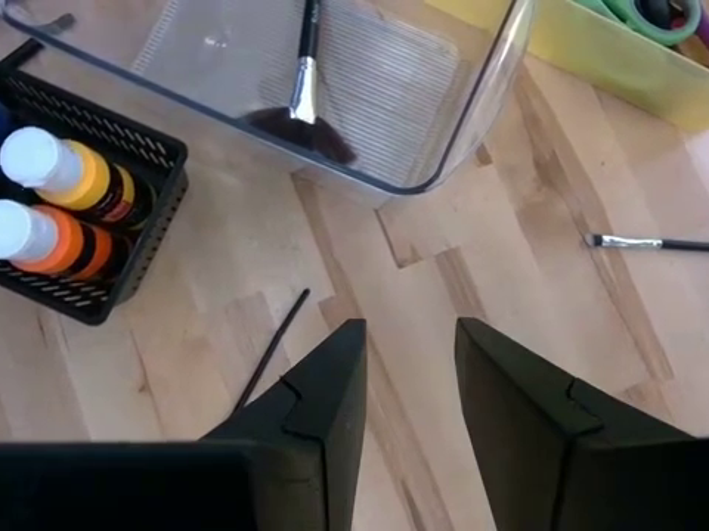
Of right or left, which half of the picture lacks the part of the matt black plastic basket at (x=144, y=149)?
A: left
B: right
B
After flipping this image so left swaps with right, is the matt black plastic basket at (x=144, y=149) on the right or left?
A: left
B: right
B
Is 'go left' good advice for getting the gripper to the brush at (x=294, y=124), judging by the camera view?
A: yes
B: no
A
